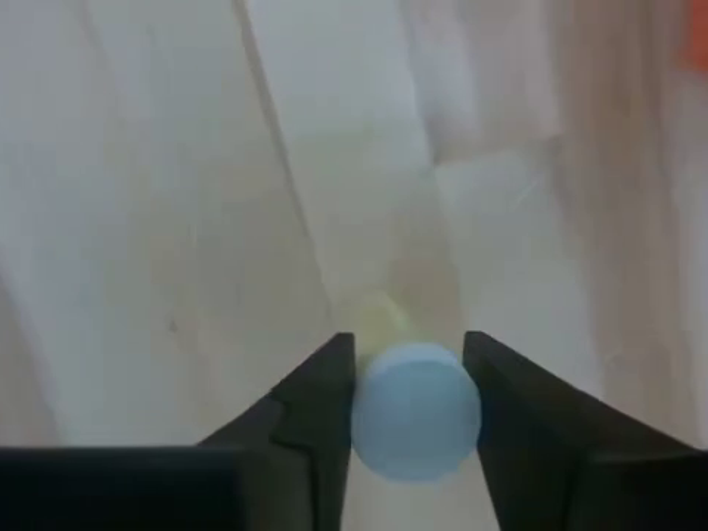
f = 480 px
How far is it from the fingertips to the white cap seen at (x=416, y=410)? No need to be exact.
0.02 m
